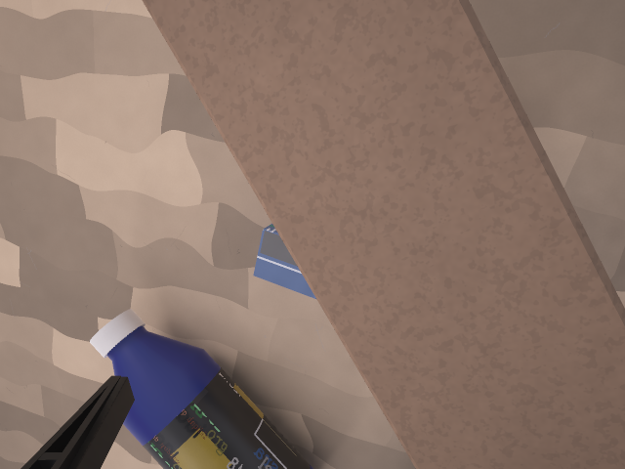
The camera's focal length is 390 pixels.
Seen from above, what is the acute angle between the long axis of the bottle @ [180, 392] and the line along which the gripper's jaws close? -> Roughly 46°
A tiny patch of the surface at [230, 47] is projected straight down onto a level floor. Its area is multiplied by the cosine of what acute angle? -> Roughly 0°
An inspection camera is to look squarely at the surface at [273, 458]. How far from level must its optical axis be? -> Roughly 8°
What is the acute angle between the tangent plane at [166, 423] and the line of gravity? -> Roughly 63°
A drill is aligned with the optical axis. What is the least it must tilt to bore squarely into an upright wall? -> Roughly 66°
